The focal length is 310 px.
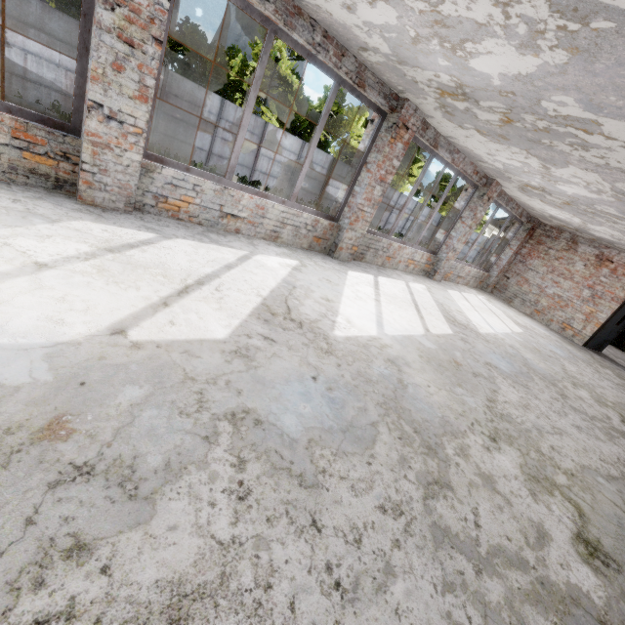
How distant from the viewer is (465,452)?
2.72 meters

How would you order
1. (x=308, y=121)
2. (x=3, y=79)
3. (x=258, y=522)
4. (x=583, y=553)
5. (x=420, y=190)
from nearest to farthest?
(x=258, y=522) → (x=583, y=553) → (x=3, y=79) → (x=308, y=121) → (x=420, y=190)

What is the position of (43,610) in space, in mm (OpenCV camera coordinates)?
(-878, 973, 1020)

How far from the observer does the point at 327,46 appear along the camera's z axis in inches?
180

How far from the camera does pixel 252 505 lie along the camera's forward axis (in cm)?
158

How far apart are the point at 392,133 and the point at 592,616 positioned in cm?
652

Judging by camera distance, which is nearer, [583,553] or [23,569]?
[23,569]

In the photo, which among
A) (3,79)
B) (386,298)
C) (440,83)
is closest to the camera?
(440,83)

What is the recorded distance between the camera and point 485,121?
497 cm

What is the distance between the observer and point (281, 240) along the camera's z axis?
20.0 feet

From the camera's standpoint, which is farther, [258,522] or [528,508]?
[528,508]

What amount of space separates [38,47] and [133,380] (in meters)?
18.1

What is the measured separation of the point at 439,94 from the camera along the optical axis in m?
4.77

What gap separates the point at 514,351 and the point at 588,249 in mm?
7764

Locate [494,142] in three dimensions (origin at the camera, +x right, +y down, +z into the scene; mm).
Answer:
(3333, -3119, 5719)

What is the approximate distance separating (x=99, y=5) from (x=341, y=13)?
2.62 m

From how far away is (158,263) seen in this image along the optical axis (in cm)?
338

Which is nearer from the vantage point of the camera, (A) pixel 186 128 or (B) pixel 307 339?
(B) pixel 307 339

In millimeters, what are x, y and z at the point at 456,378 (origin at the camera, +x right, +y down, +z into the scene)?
(1858, 850, 4031)

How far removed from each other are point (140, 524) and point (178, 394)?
779 mm

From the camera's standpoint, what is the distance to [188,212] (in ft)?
15.9

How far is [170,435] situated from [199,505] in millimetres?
424

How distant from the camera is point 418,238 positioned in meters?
8.80
